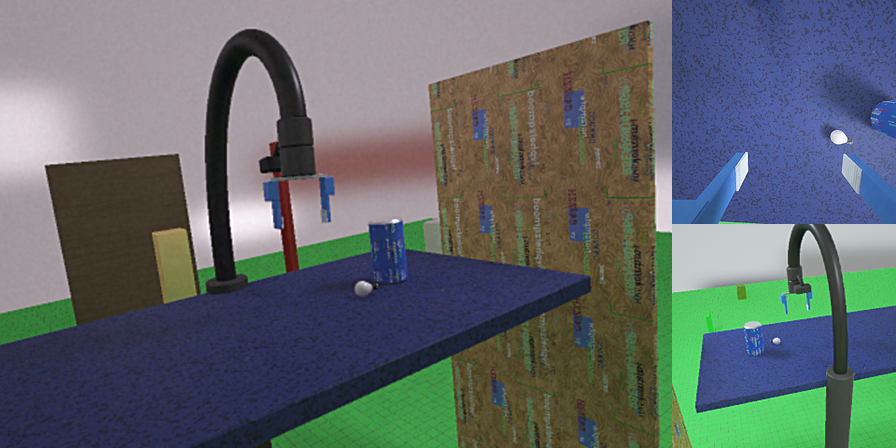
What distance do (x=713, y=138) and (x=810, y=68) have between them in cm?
25.4

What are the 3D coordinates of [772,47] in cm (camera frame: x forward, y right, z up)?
(22.0, -2.1, 12.3)

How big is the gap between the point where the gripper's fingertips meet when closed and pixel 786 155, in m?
0.161

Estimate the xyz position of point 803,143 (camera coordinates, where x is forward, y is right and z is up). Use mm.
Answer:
(245, 42, -66)

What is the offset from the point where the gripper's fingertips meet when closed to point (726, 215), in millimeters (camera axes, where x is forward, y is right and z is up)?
(185, -150, -212)

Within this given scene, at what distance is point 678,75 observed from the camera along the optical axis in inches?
9.37

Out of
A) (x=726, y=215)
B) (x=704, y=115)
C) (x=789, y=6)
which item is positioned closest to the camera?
(x=789, y=6)

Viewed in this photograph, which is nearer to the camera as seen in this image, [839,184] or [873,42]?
[873,42]

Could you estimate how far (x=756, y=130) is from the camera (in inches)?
9.70

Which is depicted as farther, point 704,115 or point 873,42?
point 704,115

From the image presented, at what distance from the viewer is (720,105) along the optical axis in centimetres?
24.3

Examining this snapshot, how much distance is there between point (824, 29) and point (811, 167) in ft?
0.909

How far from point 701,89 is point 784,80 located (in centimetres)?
17.6

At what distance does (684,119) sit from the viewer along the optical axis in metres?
0.252

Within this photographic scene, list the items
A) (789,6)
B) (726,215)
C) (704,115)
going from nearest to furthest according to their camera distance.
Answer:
(789,6), (704,115), (726,215)

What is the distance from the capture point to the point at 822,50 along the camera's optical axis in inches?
8.50

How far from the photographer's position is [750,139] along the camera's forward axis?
0.250 m

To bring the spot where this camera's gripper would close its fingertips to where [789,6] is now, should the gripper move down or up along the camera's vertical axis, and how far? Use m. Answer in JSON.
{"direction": "up", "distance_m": 0.235}

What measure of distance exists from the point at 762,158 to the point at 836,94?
207 mm

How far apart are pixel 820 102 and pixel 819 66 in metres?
0.068

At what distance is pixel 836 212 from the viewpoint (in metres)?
0.266

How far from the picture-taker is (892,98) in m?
0.222

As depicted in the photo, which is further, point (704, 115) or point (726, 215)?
point (726, 215)

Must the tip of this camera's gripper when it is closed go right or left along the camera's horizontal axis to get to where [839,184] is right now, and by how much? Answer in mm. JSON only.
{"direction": "right", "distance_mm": 114}

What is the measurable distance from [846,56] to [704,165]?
0.381 m

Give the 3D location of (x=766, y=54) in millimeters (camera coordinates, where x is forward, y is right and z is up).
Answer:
(222, -34, 112)

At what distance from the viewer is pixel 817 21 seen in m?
0.209
